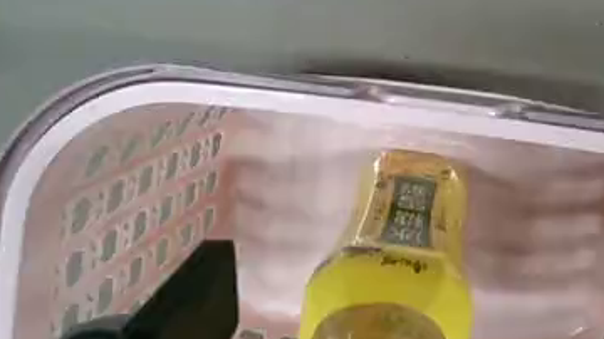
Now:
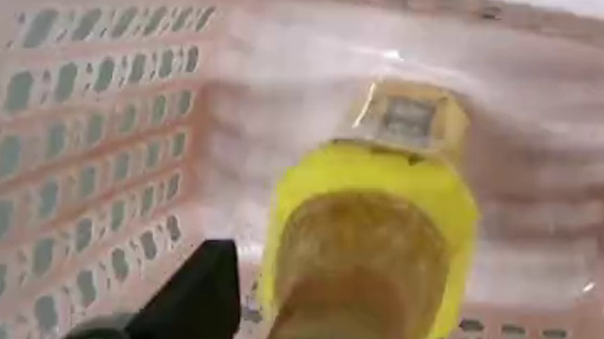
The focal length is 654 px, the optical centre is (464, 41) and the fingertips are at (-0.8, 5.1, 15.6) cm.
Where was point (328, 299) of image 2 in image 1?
out of view
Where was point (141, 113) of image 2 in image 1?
[176, 202]
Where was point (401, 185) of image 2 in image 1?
[409, 296]
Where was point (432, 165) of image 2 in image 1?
[434, 271]
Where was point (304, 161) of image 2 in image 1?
[325, 271]
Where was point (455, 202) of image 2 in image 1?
[455, 304]
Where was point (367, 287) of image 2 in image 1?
out of view
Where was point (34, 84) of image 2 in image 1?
[91, 206]
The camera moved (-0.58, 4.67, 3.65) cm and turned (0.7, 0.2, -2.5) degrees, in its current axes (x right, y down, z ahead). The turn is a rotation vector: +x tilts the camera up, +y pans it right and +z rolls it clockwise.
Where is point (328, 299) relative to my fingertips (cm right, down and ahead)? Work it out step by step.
In image 1: out of view, so can't triangulate
Depth by eye ≈ 14.2 cm
Right of the camera = (x − centre x) × depth / focal length = (328 − 464) × 14.2 / 654 = -3.0 cm
Down from the camera = (y − centre y) × depth / focal length = (299 − 41) × 14.2 / 654 = 5.6 cm
From the fingertips = (right, down, depth) − fingertips = (-3.0, 5.6, 14.2) − (-0.8, 5.1, 15.6) = (-2.2, 0.5, -1.4) cm
Is that point where the fingertips would close? maybe
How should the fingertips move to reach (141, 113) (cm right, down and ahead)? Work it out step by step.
In image 1: (176, 202)
Lens distortion: small
With the camera's turn undone = (176, 202) rotated by (-0.7, -0.2, 2.5) degrees = (165, 198)
Parallax in y = 198 − 113 = 85 px
Pixels from centre = 198 − 41 = 157 px
Depth = (focal length × move down − pixels from centre × move ahead) / parallax = (654 × 4.67 − 157 × 3.65) / 85 = (3054.18 − 573.05) / 85 = 2481.13 / 85 = 29.2 cm
Right of the camera = (x − centre x) × depth / focal length = (141 − 464) × 29.2 / 654 = -14.4 cm
Down from the camera = (y − centre y) × depth / focal length = (113 − 41) × 29.2 / 654 = 3.2 cm
From the fingertips = (right, down, depth) − fingertips = (-14.4, 3.2, 29.2) − (-0.8, 5.1, 15.6) = (-13.6, -1.9, 13.6) cm
Is that point where the fingertips would close? no
